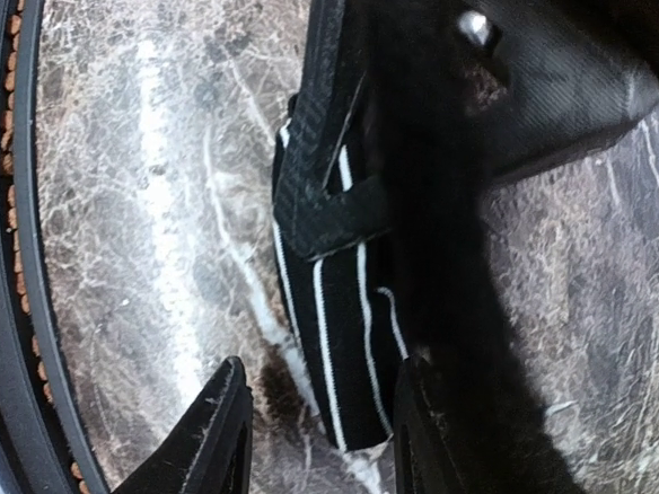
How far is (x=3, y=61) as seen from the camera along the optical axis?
9.7 cm

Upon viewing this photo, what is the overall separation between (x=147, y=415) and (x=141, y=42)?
12.0cm

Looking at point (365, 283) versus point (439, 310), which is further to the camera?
point (439, 310)

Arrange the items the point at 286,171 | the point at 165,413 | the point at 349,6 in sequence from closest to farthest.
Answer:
1. the point at 349,6
2. the point at 286,171
3. the point at 165,413

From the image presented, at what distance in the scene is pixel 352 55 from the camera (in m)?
0.067

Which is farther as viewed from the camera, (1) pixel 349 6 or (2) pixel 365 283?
(2) pixel 365 283

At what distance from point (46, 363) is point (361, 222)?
0.114m

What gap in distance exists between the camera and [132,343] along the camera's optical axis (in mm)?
106

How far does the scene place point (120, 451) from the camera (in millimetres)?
107

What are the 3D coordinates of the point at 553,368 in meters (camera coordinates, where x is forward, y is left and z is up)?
(0.123, -0.084, -0.045)

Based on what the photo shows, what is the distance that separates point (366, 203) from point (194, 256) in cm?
5.7

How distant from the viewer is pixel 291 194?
0.087 meters

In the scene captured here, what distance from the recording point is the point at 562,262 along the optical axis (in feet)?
0.397

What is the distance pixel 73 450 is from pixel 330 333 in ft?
0.349

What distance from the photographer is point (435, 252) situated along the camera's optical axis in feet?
0.377

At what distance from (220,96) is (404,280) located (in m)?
0.078

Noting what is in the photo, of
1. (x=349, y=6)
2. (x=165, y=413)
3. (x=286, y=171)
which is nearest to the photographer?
(x=349, y=6)

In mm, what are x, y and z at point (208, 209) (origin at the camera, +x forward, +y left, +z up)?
(107, 35, 11)

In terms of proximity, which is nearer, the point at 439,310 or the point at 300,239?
the point at 300,239

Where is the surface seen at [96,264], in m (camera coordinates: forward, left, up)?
(0.104, 0.071, -0.006)

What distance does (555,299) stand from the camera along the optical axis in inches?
4.78

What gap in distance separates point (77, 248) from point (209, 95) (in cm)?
6.3

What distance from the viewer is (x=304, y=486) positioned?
11.5cm
